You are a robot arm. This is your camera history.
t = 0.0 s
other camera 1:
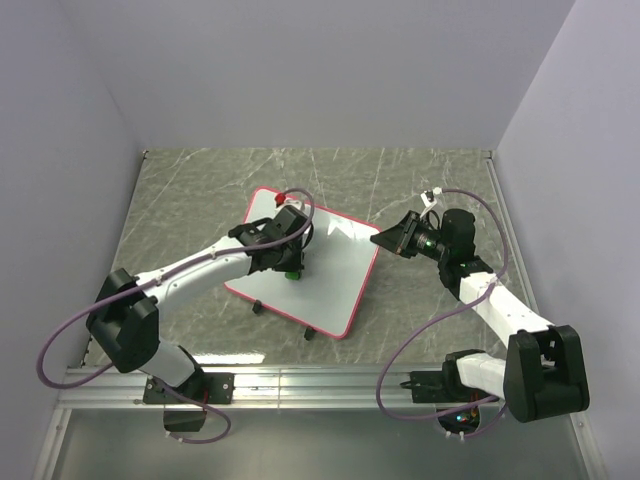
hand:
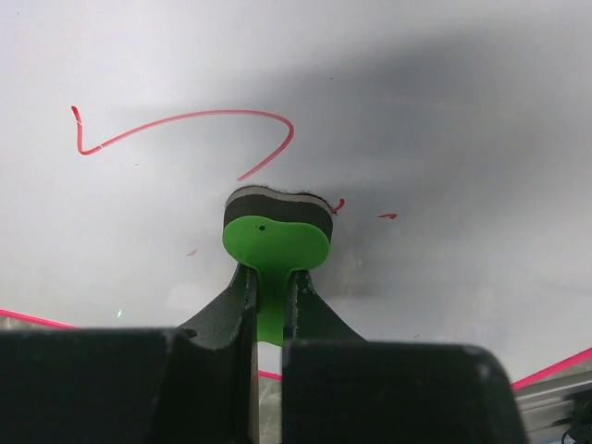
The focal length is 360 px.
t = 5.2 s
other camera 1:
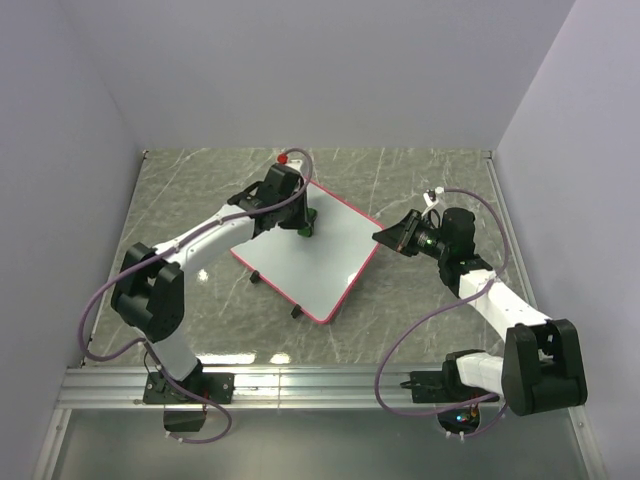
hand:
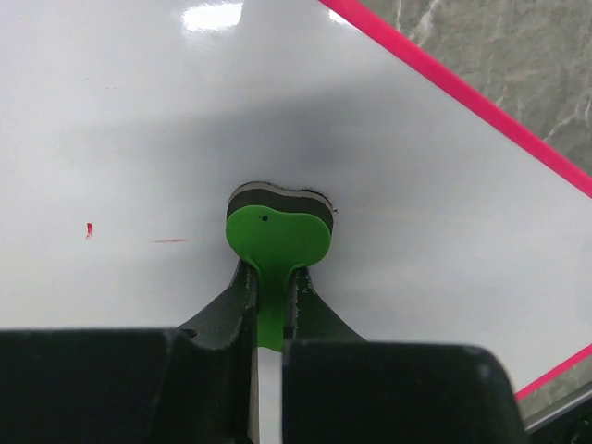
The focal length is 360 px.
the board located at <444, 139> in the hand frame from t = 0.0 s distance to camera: 12.0 centimeters
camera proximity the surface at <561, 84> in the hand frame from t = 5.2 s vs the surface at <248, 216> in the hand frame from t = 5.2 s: the surface at <248, 216> in the hand frame from t = 5.2 s
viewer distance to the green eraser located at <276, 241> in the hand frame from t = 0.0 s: 12.2 centimeters
